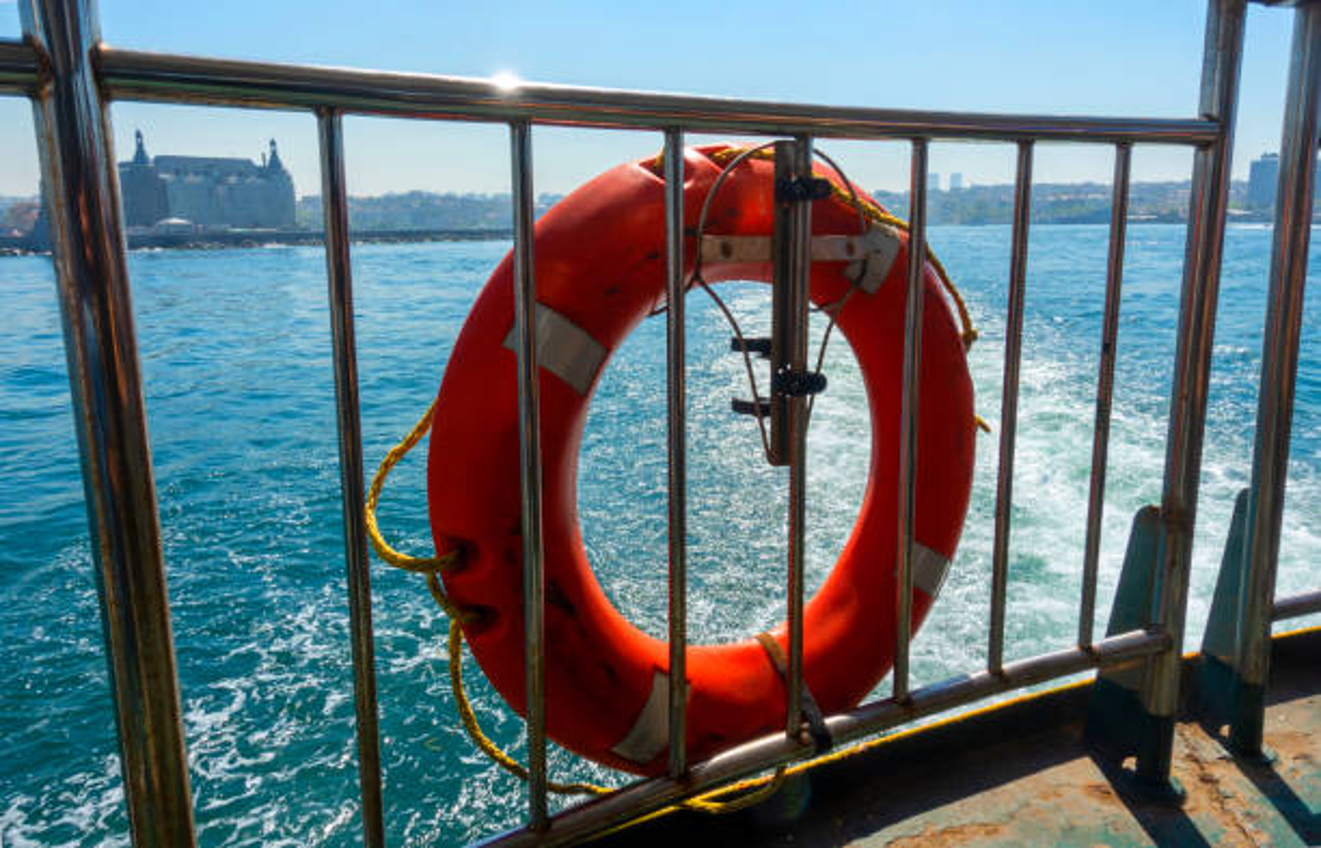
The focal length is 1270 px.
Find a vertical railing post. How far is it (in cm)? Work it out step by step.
Position in the image: (529, 471)
Edge pixels: (523, 121), (536, 827)
Size in the image = √((536 − 523)² + (827 − 121)²) = 706 px
Actual size ≈ 71.1 cm
Depth = focal length × actual size / size in the image = 1270 × 71.1 / 706 = 127.9 cm
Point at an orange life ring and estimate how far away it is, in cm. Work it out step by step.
Position in the image: (570, 359)
Edge pixels: (648, 773), (709, 147)
Size in the image = √((709 − 648)² + (773 − 147)²) = 629 px
Actual size ≈ 77.5 cm
Depth = focal length × actual size / size in the image = 1270 × 77.5 / 629 = 156.5 cm
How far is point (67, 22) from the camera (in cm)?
100.9
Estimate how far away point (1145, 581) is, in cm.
178.6
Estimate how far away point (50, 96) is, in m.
1.011
